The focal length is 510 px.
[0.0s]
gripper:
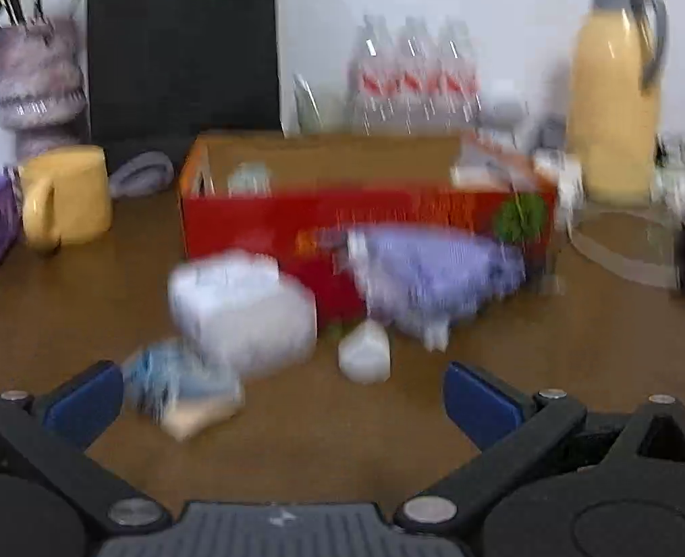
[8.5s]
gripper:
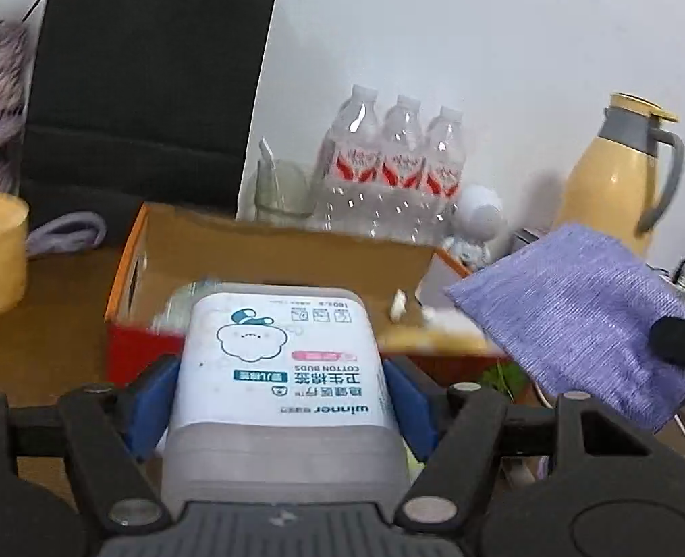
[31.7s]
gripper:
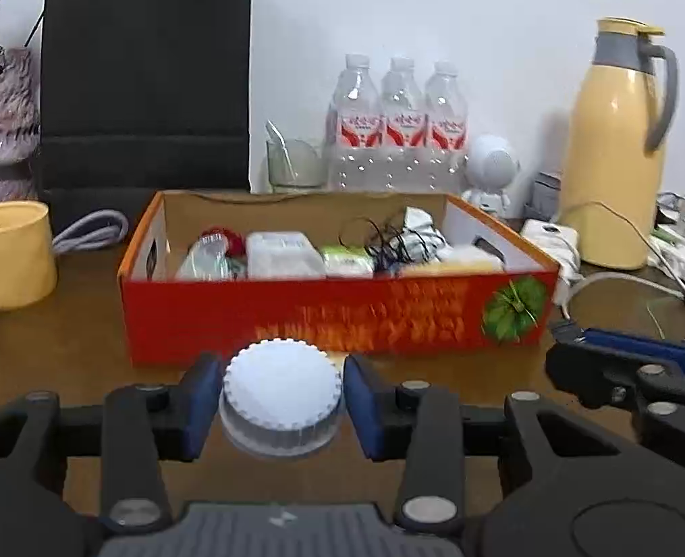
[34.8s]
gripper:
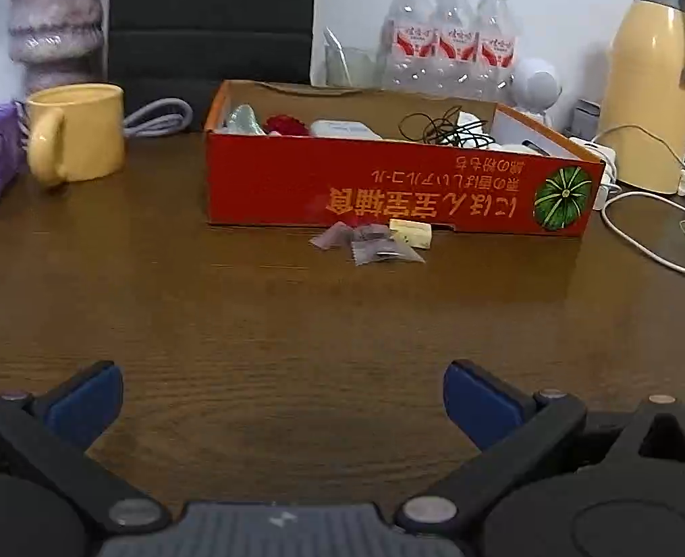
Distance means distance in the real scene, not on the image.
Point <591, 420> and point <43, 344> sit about twenty-four centimetres from each other.
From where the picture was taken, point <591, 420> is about nine centimetres away.
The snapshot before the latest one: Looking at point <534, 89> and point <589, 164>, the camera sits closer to point <589, 164>.
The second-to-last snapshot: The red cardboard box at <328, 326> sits thirty-four centimetres from the camera.
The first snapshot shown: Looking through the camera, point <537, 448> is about eight centimetres away.
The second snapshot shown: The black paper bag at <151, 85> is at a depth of forty-seven centimetres.
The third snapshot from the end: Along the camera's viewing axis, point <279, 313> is fifteen centimetres out.
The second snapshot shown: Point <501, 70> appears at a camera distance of sixty-six centimetres.
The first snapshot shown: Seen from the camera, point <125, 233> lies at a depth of forty-eight centimetres.
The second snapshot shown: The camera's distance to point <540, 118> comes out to seventy-one centimetres.
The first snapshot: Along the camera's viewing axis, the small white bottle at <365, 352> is twenty-eight centimetres out.
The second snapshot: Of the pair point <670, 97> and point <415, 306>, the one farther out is point <670, 97>.
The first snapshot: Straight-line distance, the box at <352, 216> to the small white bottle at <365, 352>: fourteen centimetres.
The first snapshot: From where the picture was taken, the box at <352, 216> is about thirty-nine centimetres away.
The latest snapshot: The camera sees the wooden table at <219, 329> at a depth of twenty-six centimetres.
